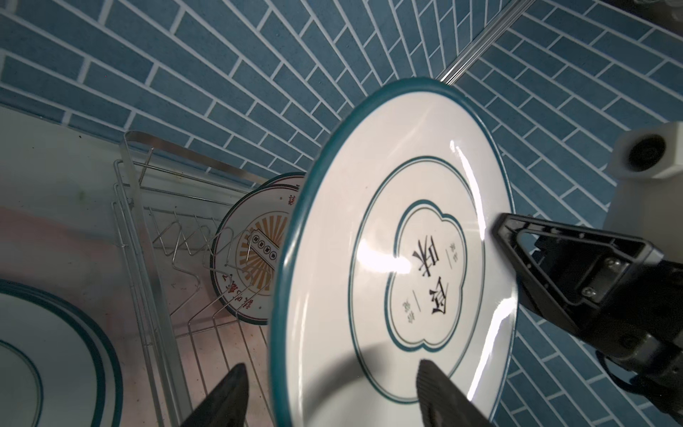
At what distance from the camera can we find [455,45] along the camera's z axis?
0.637m

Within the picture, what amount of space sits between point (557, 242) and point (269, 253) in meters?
0.302

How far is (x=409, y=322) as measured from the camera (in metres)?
0.118

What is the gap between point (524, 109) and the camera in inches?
23.93

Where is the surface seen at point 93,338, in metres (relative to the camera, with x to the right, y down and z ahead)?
(-0.200, 0.081, 0.199)

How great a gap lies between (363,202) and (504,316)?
0.167m

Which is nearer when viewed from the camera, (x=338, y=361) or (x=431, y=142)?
(x=338, y=361)

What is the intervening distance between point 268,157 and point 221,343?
1.395 feet

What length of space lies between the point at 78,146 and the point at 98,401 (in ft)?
1.065

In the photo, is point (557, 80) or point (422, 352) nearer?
point (422, 352)

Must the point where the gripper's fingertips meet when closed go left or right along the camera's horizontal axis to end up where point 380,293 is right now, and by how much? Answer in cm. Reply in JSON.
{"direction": "right", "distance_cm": 2.1}

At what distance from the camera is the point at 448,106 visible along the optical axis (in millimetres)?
124

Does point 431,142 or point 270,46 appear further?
point 270,46

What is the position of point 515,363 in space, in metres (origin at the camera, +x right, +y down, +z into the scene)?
(0.442, 0.290, 0.573)

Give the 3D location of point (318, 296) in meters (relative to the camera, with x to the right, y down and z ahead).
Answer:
(-0.004, 0.018, 0.073)

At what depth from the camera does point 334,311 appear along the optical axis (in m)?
0.078

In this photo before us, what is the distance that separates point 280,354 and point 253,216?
315 mm

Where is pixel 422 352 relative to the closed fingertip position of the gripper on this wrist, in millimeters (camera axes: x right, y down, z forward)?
(48, 7, 31)

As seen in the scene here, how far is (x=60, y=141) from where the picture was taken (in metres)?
0.314

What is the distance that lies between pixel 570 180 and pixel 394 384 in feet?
2.319

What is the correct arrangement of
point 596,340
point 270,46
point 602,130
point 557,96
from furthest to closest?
1. point 557,96
2. point 602,130
3. point 270,46
4. point 596,340

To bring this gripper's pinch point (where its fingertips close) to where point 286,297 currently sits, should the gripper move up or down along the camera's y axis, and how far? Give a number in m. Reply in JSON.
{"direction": "up", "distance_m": 0.035}

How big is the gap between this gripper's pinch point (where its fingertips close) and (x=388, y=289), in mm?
39

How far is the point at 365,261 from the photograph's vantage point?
0.093 m

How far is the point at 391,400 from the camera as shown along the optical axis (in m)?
0.106

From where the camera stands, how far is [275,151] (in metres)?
0.593

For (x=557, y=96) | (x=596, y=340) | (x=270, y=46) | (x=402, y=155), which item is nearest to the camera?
(x=402, y=155)
